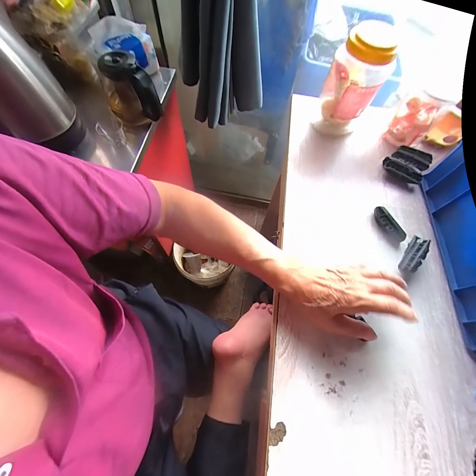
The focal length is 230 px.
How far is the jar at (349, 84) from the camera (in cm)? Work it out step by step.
Opposite edges: (390, 24), (317, 130)
Real size: about 24.3 cm
Apparent size = sqrt((390 - 317)^2 + (130 - 24)^2) = 129 px
Distance from the camera = focal length * real size / apparent size = 230 * 24.3 / 129 = 43.3 cm
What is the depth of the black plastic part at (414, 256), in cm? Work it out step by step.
Opposite edges: (420, 238), (404, 272)
Real size: about 6.3 cm
Apparent size = sqrt((420 - 404)^2 + (272 - 238)^2) = 38 px
Distance from the camera = focal length * real size / apparent size = 230 * 6.3 / 38 = 38.1 cm
